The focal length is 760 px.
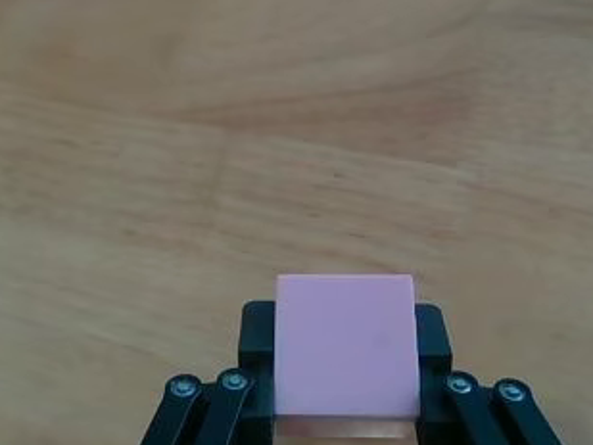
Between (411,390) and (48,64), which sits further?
(48,64)

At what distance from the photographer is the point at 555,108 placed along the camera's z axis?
232mm

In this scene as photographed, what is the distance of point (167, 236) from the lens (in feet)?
0.772

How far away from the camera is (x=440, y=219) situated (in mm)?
223

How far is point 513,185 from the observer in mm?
224

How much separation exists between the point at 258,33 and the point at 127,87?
0.164 ft

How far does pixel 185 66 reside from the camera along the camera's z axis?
263 mm

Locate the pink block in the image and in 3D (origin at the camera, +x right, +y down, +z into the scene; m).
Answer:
(346, 346), at (0.010, 0.025, 0.158)

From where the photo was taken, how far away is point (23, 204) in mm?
249

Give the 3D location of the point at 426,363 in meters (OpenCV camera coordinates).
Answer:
(0.027, 0.029, 0.160)

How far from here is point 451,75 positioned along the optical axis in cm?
24.3

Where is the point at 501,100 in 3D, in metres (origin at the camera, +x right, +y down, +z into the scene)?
(0.065, -0.039, 0.236)

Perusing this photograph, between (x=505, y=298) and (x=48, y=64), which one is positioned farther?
(x=48, y=64)

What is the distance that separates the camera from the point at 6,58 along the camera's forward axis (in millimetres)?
278

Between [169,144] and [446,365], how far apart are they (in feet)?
0.420

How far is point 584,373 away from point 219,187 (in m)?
0.118

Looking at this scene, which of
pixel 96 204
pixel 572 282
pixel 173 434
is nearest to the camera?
pixel 173 434

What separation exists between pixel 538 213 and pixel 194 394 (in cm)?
12.1
